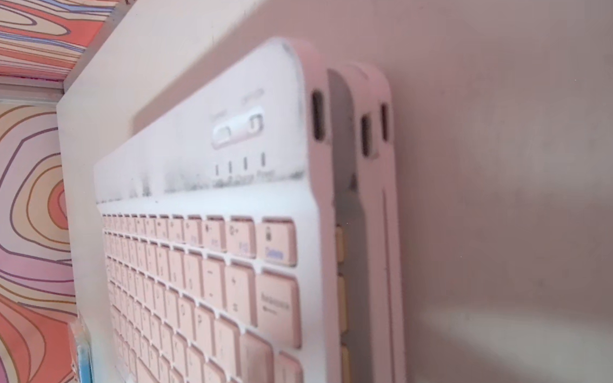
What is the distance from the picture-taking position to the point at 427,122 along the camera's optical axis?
0.327ft

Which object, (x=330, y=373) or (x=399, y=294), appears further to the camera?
(x=399, y=294)

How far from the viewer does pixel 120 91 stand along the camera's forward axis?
0.308 m

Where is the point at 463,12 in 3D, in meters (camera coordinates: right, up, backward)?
(0.036, 0.039, -0.092)

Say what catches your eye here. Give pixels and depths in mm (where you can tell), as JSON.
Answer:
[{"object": "top pink keypad", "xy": [221, 302], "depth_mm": 110}, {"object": "yellow keypad", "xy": [341, 297]}]

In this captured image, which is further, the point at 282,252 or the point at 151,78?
the point at 151,78

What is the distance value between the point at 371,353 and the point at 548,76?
0.221 ft

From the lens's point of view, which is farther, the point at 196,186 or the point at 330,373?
the point at 196,186

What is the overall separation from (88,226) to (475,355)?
0.495 m

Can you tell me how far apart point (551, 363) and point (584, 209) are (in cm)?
3.2

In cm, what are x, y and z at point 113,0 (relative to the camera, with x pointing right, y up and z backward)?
(-18.4, 16.8, -34.3)

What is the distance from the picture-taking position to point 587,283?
0.250ft

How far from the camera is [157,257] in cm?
16.5

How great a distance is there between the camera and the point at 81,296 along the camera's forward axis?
21.14 inches

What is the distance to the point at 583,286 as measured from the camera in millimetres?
77

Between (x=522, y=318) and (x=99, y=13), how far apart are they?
432 millimetres

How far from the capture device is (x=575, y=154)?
7.7 cm

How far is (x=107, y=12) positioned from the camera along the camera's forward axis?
14.35 inches
